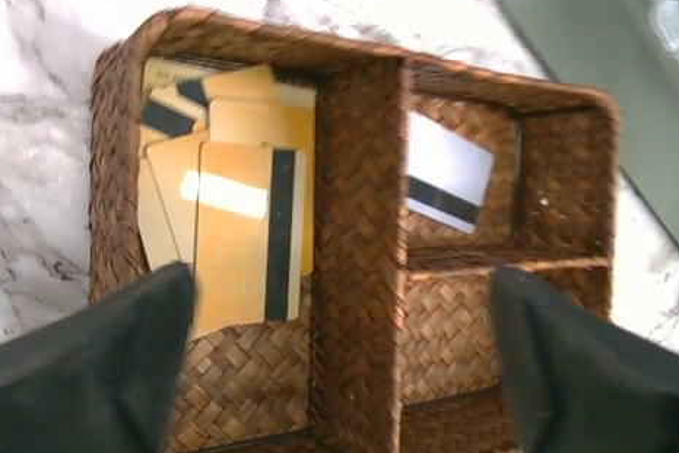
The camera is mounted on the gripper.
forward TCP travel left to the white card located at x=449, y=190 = 152 millimeters
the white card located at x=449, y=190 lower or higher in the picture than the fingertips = higher
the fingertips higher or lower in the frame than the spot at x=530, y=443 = higher
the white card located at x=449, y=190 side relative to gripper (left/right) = right
